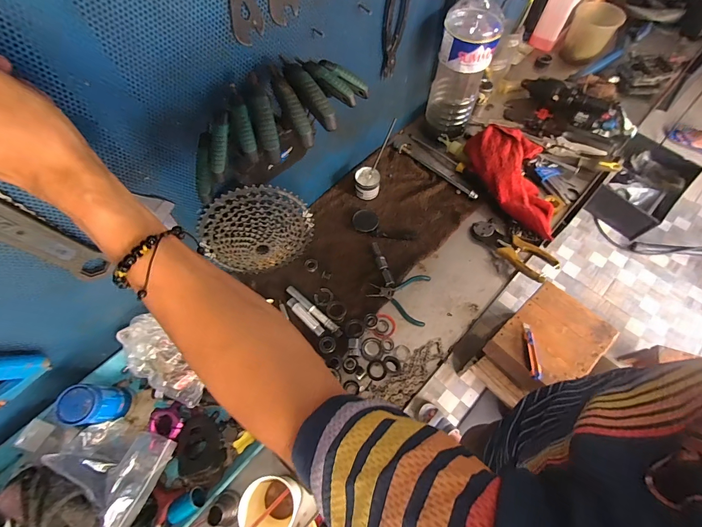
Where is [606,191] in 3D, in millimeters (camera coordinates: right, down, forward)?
(843, -237, 1078)

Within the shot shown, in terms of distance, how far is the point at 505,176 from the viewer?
26.75 inches

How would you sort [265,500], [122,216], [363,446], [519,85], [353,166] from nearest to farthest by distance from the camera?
[363,446]
[122,216]
[265,500]
[353,166]
[519,85]

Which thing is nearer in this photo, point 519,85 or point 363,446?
point 363,446

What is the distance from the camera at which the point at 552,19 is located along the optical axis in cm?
90.4

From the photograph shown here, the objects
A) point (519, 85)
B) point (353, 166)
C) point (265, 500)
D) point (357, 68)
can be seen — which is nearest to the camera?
point (265, 500)

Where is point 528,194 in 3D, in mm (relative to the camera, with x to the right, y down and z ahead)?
(371, -143, 683)

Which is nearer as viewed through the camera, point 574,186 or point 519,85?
point 574,186

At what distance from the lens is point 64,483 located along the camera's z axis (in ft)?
1.444

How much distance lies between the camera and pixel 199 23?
36.1 cm

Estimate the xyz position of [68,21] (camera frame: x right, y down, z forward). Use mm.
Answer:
(-247, -212, 286)

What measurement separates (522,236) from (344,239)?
0.364 meters

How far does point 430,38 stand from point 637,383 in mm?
700

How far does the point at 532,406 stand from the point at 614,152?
2.046 feet

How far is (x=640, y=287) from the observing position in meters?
1.545

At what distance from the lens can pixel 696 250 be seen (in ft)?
5.059

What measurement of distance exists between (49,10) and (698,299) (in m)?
2.252

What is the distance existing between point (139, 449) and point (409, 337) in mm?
457

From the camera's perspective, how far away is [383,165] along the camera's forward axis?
77.1 centimetres

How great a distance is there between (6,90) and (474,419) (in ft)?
4.982

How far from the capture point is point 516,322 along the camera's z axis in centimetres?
107.1

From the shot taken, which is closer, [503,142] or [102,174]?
[102,174]

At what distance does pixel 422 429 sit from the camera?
212mm
